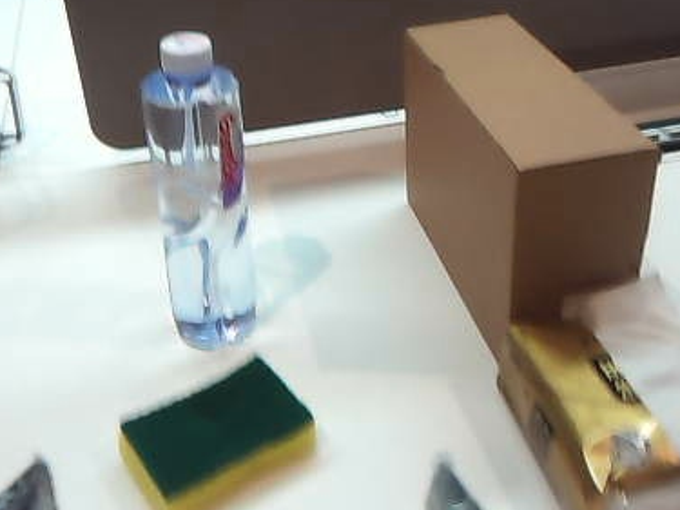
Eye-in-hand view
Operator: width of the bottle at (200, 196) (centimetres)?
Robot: 5.8 cm
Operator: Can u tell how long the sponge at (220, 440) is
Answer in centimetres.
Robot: 10.9 cm
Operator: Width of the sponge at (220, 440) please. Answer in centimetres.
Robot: 6.7 cm
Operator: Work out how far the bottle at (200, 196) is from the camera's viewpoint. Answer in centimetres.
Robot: 54.5 cm
